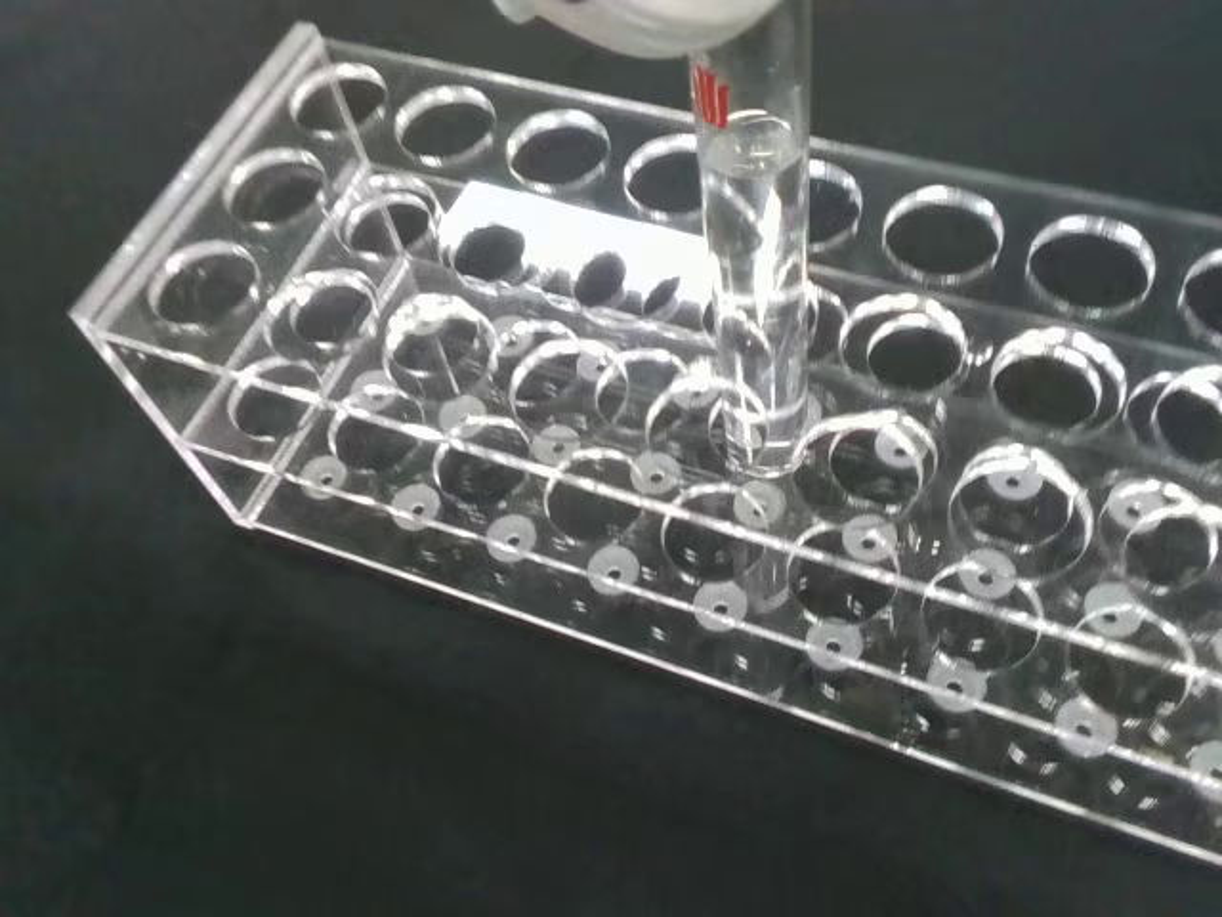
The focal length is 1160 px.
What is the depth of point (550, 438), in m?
0.227
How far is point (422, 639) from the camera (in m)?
0.245
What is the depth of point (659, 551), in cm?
24.1
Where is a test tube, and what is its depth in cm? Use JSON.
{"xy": [753, 81], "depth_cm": 15.0}
